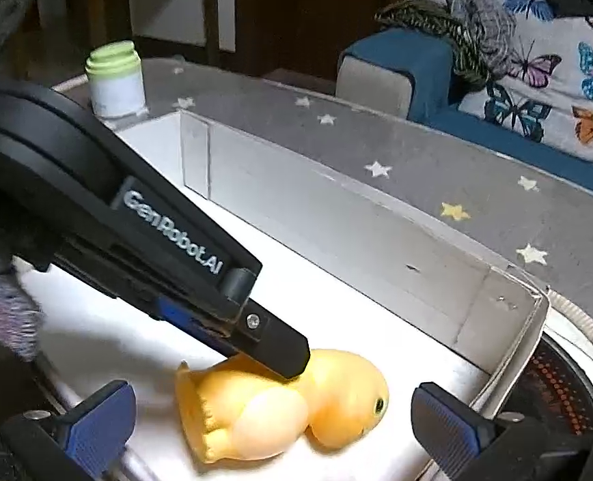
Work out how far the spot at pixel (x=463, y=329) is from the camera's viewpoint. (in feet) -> 0.9 ft
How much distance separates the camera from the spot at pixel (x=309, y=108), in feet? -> 1.8 ft
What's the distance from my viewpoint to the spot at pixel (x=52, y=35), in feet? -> 11.0 ft
